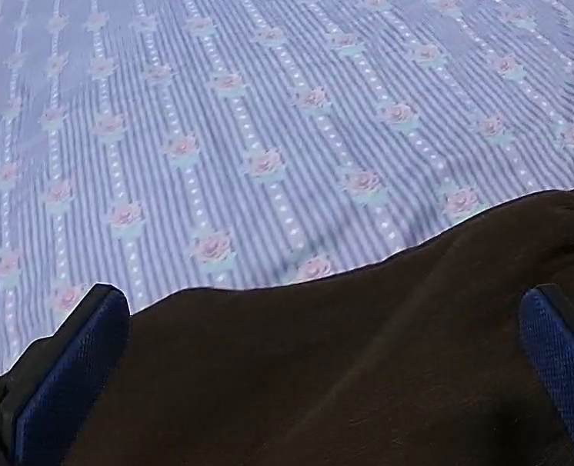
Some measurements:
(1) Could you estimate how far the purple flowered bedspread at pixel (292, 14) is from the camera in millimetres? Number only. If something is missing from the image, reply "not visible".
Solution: 390
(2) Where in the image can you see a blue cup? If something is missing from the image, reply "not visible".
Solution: not visible
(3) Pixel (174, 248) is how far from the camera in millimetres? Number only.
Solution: 289
